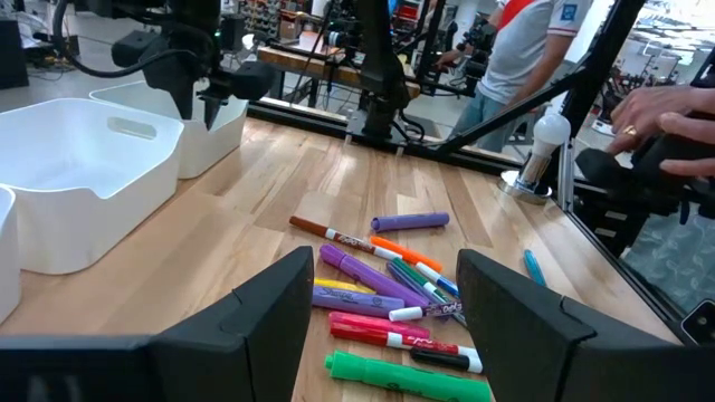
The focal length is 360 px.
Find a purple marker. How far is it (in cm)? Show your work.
Position in the image: (343, 261)
Edges: (319, 249), (421, 306)
Apparent span = √((421 − 319)² + (306 − 249)²) = 117 px
Real span ≈ 11.6 cm
Depth = focal length × real span ÷ apparent span = 360 × 11.6 ÷ 117 = 35.7 cm
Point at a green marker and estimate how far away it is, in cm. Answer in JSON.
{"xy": [436, 385], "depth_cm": 25.4}
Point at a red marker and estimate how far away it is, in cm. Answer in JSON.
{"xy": [369, 335], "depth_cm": 28.9}
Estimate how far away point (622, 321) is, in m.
0.40
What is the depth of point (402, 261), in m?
0.39
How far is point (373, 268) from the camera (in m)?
0.36
